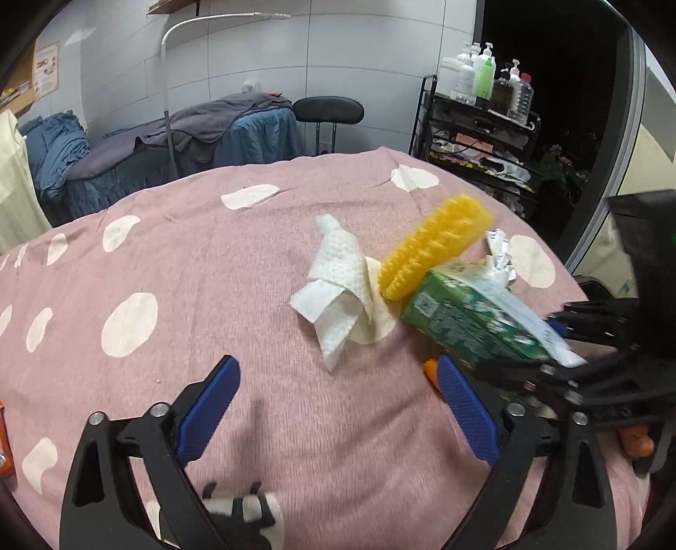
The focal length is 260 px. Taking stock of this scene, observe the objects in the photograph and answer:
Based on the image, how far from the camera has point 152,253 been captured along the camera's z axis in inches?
8.66

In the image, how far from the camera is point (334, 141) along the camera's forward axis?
1.086m

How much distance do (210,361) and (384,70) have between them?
125.4 centimetres

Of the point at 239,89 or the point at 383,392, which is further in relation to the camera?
the point at 239,89

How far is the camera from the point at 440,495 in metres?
0.089

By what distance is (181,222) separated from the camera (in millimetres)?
246

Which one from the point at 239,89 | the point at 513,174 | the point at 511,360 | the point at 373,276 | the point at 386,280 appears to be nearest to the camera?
the point at 511,360

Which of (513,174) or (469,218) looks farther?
(513,174)

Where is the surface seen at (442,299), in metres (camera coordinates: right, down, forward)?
(0.064, 0.010, 0.152)

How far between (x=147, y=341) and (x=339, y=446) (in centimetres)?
15.6

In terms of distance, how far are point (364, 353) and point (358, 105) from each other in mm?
1111

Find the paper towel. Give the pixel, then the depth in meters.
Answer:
(338, 287), 0.153 meters

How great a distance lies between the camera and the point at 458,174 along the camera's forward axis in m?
0.564

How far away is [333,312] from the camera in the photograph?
0.523 feet

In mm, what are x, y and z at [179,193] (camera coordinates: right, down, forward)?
(-215, -121, 287)

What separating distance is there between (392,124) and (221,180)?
1.036m

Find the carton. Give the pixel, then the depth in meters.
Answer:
(464, 321), 0.144 meters

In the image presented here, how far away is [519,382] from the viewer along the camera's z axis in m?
0.103

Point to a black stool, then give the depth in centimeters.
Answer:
(327, 110), 95.4 centimeters

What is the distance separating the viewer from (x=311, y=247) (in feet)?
0.703
